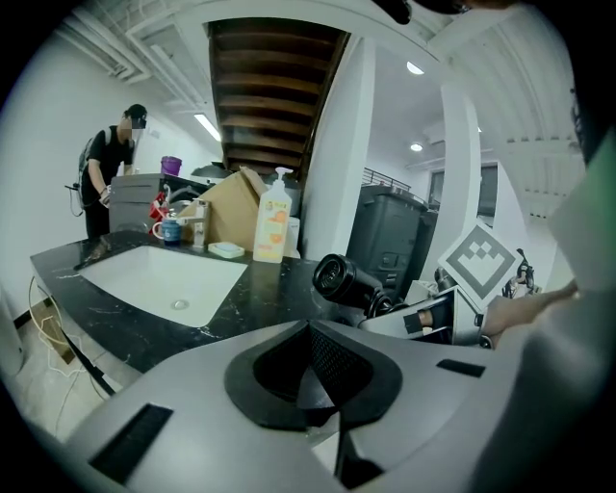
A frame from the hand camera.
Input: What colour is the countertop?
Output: The countertop is black with pale veins.
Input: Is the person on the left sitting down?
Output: No, they're standing.
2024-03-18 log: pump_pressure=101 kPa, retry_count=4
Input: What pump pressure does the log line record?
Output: 101 kPa
Input: What's the range from the camera to pixel (254,361)? (Unit: inches)
Output: 2.2 inches.
Input: If I'm looking through this camera, how far away is pixel (357,222)? (Unit: inches)
Output: 40.1 inches.
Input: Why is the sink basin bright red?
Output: It isn't red; the basin is white.
